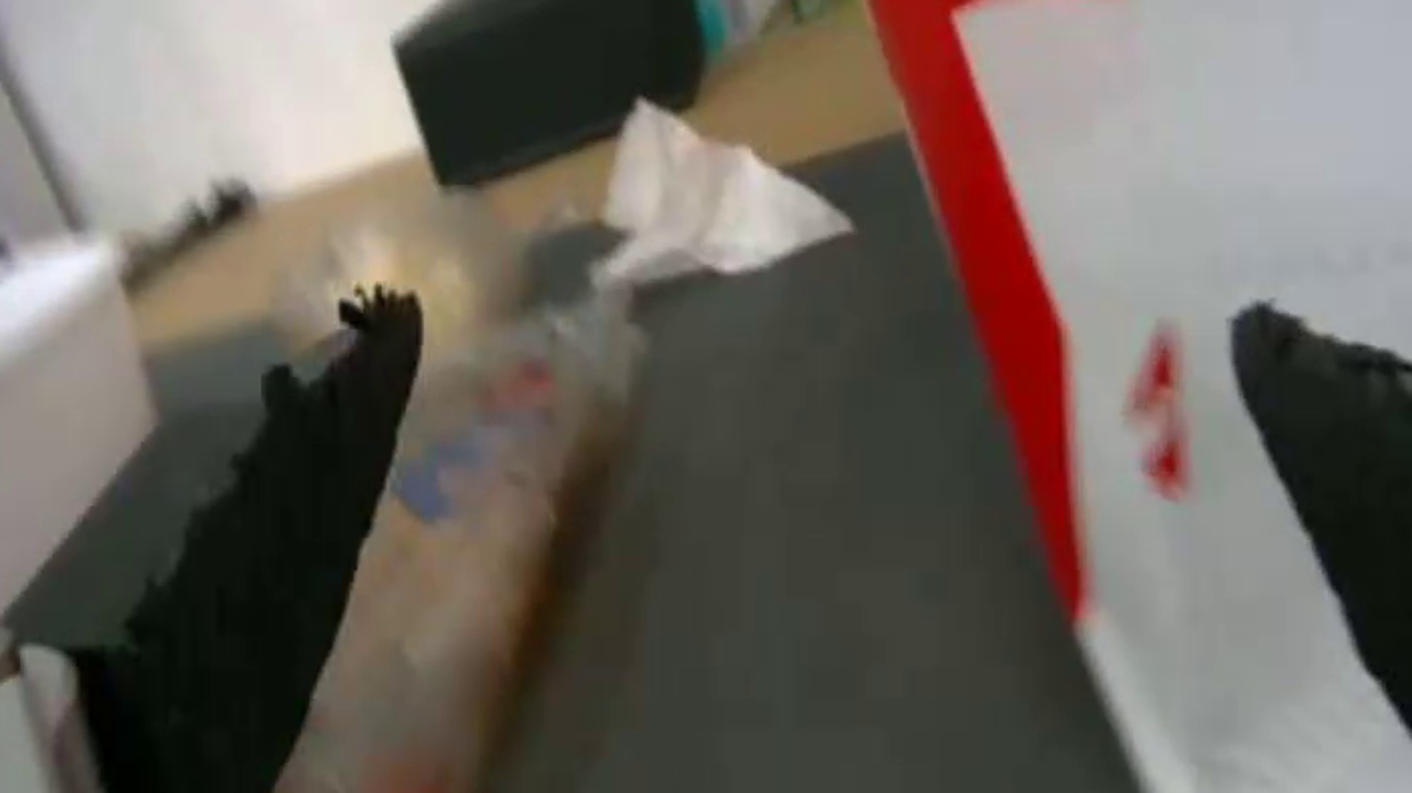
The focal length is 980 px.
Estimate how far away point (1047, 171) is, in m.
0.165
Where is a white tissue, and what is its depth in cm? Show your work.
Position in the image: (693, 201)
Opposite edges: (610, 192), (834, 236)
Size in the image = sqrt((834 - 610)**2 + (236 - 192)**2) = 228 px
Actual size ~ 11.1 cm
Distance from the camera = focal length * actual size / size in the image = 980 * 11.1 / 228 = 47.7 cm
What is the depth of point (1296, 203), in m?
0.142
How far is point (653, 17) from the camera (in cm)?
68.4
